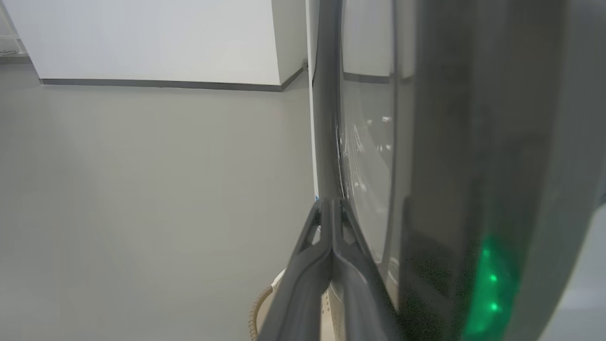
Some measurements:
(1) between pixel [222, 143] and pixel [14, 279] which is further from camera
Use a full sentence.
Solution: Of pixel [222, 143] and pixel [14, 279], the one farther from the camera is pixel [222, 143].
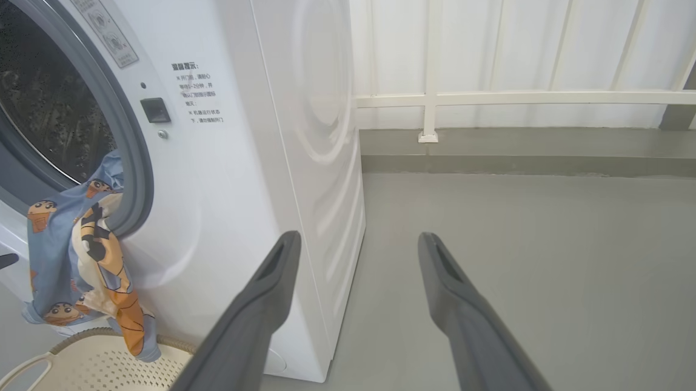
(2) between pixel [53, 312] and pixel [670, 278] which is further from camera
Use a full sentence.
Solution: Of pixel [53, 312] and pixel [670, 278], the one farther from the camera is pixel [670, 278].
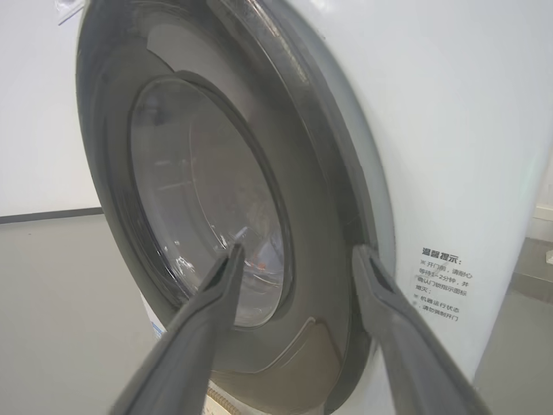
(3) between pixel [408, 163] and pixel [440, 20] which is further from camera
Use a full sentence.
Solution: Of pixel [408, 163] and pixel [440, 20], the one farther from the camera is pixel [408, 163].
